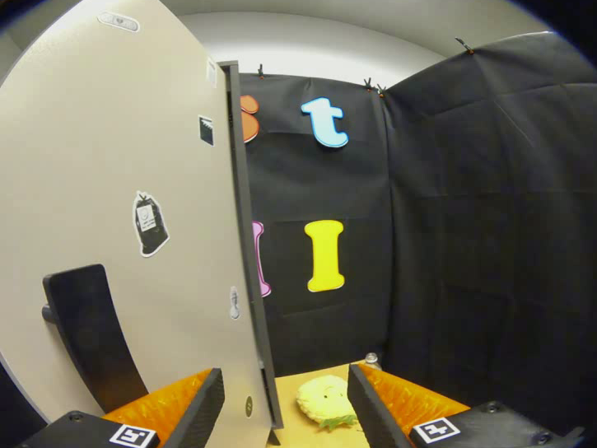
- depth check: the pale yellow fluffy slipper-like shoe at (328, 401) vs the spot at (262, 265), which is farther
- The spot at (262, 265).
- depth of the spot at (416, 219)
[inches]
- About 41.8 inches.
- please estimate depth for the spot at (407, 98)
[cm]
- About 102.1 centimeters.
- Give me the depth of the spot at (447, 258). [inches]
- About 35.4 inches.
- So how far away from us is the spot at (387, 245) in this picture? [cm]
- About 115.3 centimeters.
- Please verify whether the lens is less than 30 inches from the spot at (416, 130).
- No.
